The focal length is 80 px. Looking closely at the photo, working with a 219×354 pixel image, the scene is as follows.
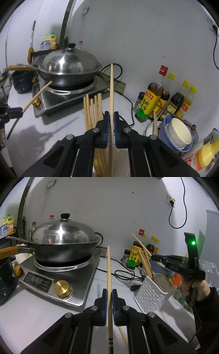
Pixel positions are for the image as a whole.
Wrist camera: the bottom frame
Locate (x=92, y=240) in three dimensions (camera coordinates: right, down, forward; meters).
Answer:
(-0.062, -0.113, 0.302)

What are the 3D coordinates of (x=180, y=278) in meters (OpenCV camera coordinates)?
(0.353, 0.045, 0.298)

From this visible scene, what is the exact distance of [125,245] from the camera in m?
0.589

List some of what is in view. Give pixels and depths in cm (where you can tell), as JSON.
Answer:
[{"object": "white perforated holder", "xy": [152, 294], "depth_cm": 22.7}, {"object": "lidded wok", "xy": [64, 242]}, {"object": "pale wooden chopstick", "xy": [109, 272], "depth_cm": 15.5}, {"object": "induction cooker", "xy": [61, 280], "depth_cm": 18.3}]

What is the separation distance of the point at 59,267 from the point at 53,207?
0.586 metres

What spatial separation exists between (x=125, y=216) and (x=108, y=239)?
0.690 feet

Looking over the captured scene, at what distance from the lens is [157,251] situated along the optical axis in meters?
0.596

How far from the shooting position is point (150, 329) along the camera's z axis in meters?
0.049

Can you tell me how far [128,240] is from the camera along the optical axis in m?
0.570

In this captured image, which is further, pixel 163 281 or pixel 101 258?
pixel 101 258

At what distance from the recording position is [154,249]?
541mm

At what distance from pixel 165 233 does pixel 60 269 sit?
0.741 m

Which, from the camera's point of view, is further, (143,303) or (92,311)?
(143,303)

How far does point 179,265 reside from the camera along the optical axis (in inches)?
5.55

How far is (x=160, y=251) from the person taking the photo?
1.954 feet

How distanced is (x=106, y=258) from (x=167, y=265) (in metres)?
0.484

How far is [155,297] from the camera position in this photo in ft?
0.698

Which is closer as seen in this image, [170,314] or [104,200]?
[170,314]
